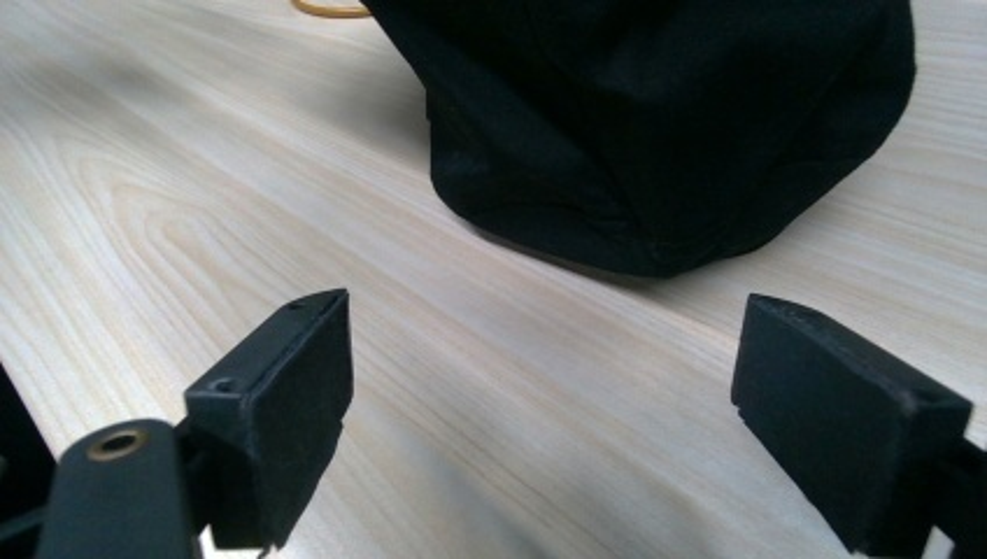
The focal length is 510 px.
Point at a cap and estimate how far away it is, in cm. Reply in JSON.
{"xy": [664, 115], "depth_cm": 11.7}
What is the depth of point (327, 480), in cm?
13.4
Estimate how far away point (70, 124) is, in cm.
29.4
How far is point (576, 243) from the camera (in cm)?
16.2
